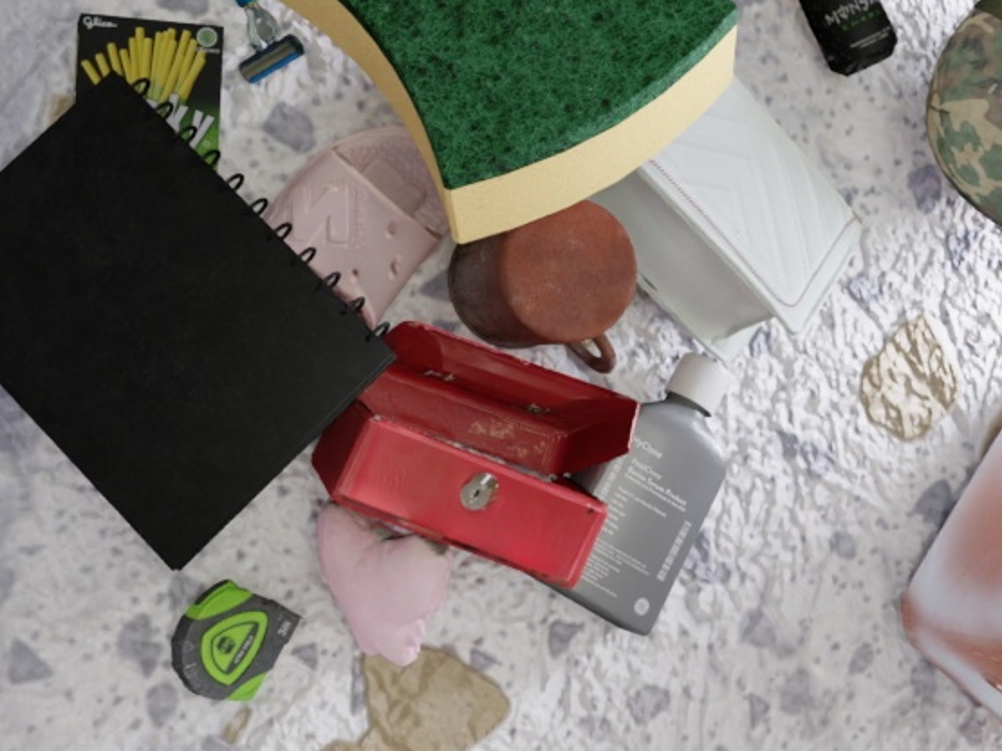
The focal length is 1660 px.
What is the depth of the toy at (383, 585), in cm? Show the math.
Edge pixels: (315, 536), (448, 586)
Real size ≈ 8.4 cm
Size in pixels = √((448 − 315)² + (586 − 536)²) = 142 px
Depth = focal length × real size / size in pixels = 1660 × 8.4 / 142 = 98.2 cm
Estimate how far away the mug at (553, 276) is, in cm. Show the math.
Edge pixels: (447, 284), (636, 284)
Real size ≈ 11.6 cm
Size in pixels = 636 − 447 = 189 px
Depth = focal length × real size / size in pixels = 1660 × 11.6 / 189 = 101.9 cm
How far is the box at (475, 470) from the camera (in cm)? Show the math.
Edge pixels: (322, 432), (601, 532)
Real size ≈ 17.4 cm
Size in pixels = √((601 − 322)² + (532 − 432)²) = 296 px
Depth = focal length × real size / size in pixels = 1660 × 17.4 / 296 = 97.6 cm
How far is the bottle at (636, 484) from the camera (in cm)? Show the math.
Edge pixels: (711, 357), (589, 611)
Real size ≈ 18.1 cm
Size in pixels = √((711 − 589)² + (611 − 357)²) = 282 px
Depth = focal length × real size / size in pixels = 1660 × 18.1 / 282 = 106.5 cm
